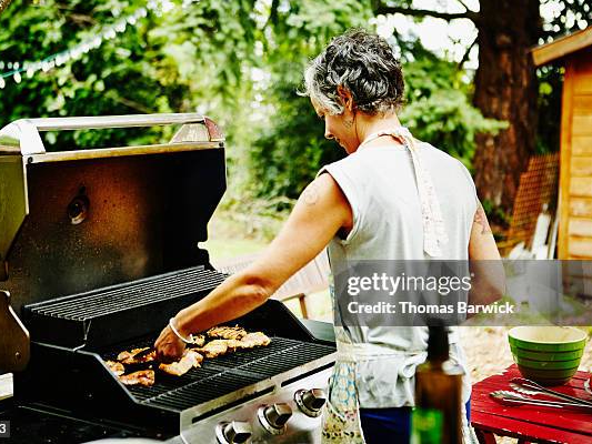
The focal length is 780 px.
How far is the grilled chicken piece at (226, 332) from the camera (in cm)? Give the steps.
Endpoints: (206, 332), (247, 332)
Physical size ≈ 13.7 cm
Size in the image = 247 − 206 = 41 px
Depth = focal length × physical size / size in the image = 780 × 13.7 / 41 = 260.6 cm
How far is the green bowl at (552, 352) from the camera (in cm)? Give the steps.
Endpoints: (507, 338), (587, 338)
Physical size ≈ 26.6 cm
Size in the image = 587 − 507 = 80 px
Depth = focal length × physical size / size in the image = 780 × 26.6 / 80 = 259.4 cm
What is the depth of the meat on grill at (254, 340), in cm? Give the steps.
Endpoints: (237, 343), (271, 338)
Physical size ≈ 11.0 cm
Size in the image = √((271 − 237)² + (343 − 338)²) = 34 px
Depth = focal length × physical size / size in the image = 780 × 11.0 / 34 = 252.4 cm
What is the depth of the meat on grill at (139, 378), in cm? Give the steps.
Endpoints: (118, 377), (155, 377)
Physical size ≈ 10.1 cm
Size in the image = 155 − 118 = 37 px
Depth = focal length × physical size / size in the image = 780 × 10.1 / 37 = 212.9 cm
